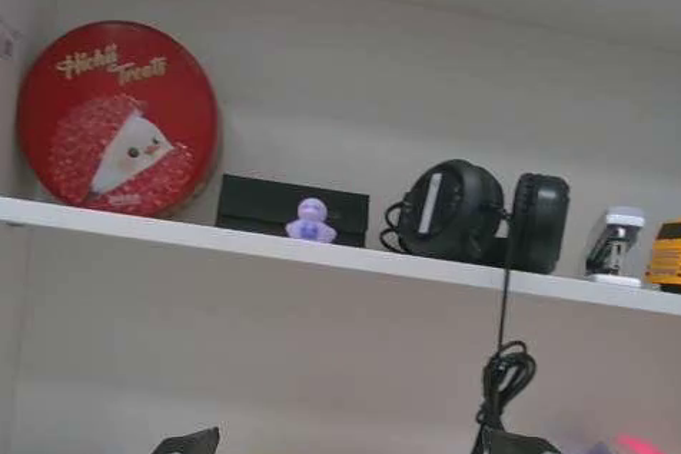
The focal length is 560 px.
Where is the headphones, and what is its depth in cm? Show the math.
Pixel: (451, 214)
Edges: (400, 201), (564, 227)
Apparent span = sqrt((564 - 400)^2 + (227 - 201)^2) = 166 px
True span ≈ 15.0 cm
Distance from the camera = focal length * true span / apparent span = 560 * 15.0 / 166 = 50.6 cm
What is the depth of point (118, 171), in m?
0.585
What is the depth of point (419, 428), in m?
0.709
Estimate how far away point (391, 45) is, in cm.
66.9
